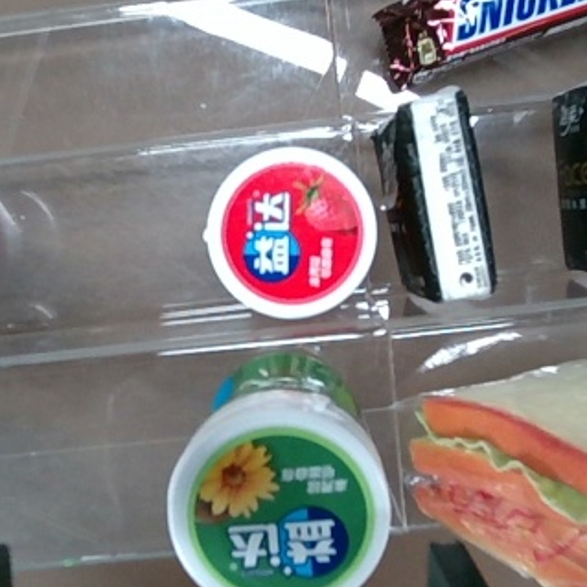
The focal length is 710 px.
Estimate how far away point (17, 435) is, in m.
0.262
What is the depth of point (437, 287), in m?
0.256
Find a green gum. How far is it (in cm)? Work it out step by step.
Location: (278, 503)
Opposite edges: (172, 542), (375, 445)
Apparent size = √((375 − 172)² + (542 − 445)²) = 225 px
Real size ≈ 5.5 cm
Depth = focal length × real size / apparent size = 710 × 5.5 / 225 = 17.4 cm
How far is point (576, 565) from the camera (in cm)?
18.3
